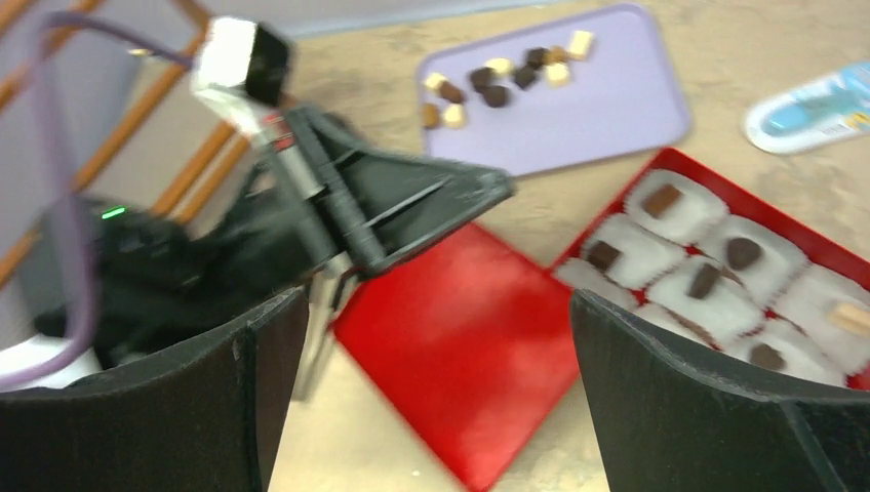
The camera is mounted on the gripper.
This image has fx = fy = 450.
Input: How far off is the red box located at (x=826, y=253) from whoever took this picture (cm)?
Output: 38.8 centimeters
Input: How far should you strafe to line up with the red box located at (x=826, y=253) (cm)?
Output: right: 33.9 centimeters
